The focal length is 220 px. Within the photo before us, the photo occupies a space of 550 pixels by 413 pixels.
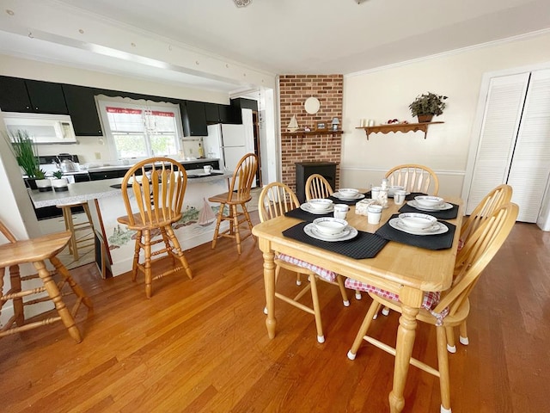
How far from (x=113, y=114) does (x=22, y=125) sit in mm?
1235

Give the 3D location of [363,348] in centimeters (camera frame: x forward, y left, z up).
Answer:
(130, -52, -83)

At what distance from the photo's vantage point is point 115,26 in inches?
83.5

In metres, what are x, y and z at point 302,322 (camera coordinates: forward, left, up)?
(1.50, -0.19, -0.78)

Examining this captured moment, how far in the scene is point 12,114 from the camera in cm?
307

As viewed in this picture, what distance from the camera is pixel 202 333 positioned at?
1427mm

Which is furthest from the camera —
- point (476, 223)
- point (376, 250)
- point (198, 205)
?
point (198, 205)

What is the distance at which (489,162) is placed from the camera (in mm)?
3064

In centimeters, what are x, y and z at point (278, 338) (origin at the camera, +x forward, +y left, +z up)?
(137, -2, -81)

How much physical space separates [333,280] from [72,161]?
447cm

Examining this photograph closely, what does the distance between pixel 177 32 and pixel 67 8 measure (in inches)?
34.6

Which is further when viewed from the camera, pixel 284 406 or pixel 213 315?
pixel 213 315

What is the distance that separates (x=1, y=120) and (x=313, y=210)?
2330 millimetres

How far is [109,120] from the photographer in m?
4.05

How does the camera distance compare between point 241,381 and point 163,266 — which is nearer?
point 241,381

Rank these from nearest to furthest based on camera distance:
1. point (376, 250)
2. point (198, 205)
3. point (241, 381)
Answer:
1. point (376, 250)
2. point (241, 381)
3. point (198, 205)

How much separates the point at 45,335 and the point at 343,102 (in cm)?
461

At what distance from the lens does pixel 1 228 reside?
1.41m

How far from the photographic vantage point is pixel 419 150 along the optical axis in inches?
137

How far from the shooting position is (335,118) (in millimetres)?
3959

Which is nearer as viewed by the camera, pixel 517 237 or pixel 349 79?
pixel 517 237

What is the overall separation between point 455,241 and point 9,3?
3275mm

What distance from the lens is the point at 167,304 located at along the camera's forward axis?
170 centimetres
